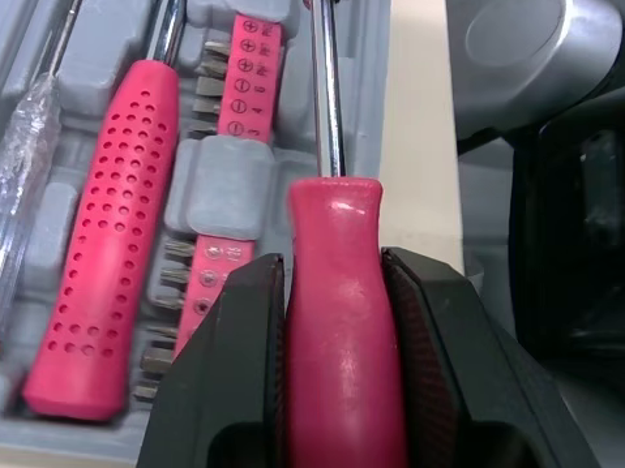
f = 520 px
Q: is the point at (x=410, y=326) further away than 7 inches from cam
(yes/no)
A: No
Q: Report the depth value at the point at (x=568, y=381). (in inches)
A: Close to 9.9 inches.
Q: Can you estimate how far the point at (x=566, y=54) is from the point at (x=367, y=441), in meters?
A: That's roughly 0.280 meters.
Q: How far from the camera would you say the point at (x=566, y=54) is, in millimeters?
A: Roughly 286 millimeters.
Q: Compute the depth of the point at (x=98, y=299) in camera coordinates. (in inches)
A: Its depth is about 5.1 inches.
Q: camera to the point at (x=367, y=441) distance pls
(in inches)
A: About 2.9 inches from the camera.
